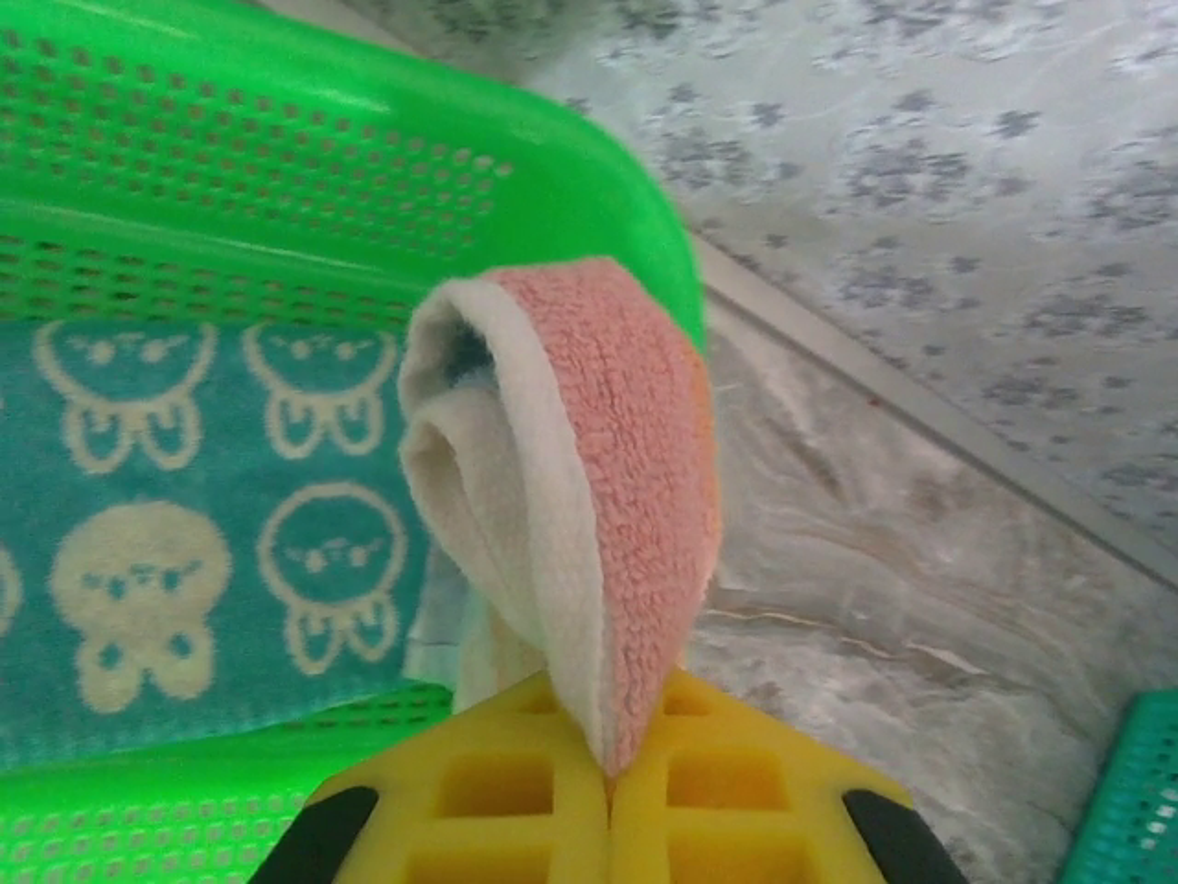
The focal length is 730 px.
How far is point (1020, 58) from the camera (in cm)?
21.7
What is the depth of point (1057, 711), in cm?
44.6
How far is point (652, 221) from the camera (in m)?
0.234
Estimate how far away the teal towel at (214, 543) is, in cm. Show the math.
Real size ~ 13.9 cm
Edge pixels: (214, 326), (214, 732)
Apparent size = 732 - 326 = 406 px
Depth = focal length * real size / apparent size = 730 * 13.9 / 406 = 25.0 cm
